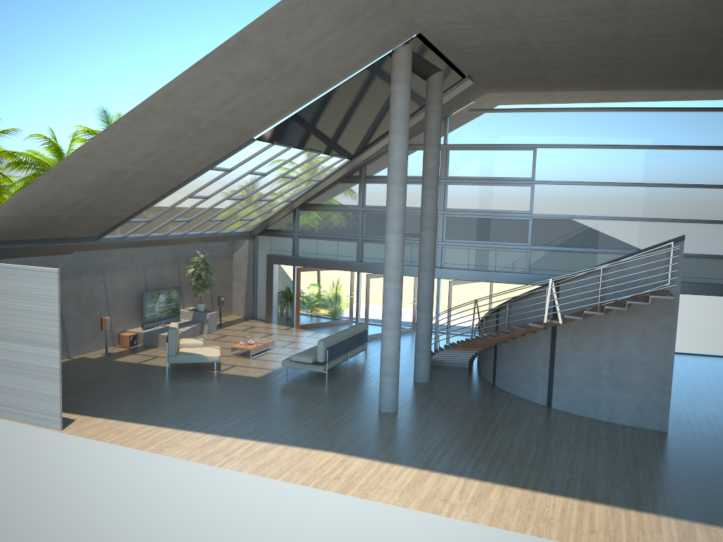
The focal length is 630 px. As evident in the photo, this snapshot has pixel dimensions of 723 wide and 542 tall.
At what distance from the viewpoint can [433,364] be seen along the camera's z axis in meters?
16.0

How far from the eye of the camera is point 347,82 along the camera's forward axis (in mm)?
11897

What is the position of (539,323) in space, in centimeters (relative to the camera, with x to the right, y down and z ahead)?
(332, 98, 1166)

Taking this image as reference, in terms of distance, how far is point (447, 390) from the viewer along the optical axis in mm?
13718

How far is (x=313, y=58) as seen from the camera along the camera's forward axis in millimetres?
10409

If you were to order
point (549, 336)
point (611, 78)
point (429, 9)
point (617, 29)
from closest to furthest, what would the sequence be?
point (429, 9)
point (617, 29)
point (549, 336)
point (611, 78)

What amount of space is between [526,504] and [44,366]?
8.04m

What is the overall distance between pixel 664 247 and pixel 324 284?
11.3m

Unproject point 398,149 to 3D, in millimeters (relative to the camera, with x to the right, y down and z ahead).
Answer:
(687, -2245, 11609)

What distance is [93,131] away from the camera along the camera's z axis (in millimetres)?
23178

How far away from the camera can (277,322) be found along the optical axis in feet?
68.3

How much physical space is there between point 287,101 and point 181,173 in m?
2.87

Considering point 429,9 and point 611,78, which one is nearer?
point 429,9

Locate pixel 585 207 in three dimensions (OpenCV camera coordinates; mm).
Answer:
(5961, -1699, 16650)

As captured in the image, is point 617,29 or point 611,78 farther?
point 611,78

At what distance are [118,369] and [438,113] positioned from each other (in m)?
9.32

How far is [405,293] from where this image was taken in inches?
775

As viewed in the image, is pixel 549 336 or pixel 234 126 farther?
pixel 549 336

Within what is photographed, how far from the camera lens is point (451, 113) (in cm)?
1746

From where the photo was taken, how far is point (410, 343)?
60.3 feet

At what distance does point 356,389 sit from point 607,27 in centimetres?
850

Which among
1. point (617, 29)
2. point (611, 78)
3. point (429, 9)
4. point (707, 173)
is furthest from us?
point (707, 173)

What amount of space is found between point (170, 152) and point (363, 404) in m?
6.13
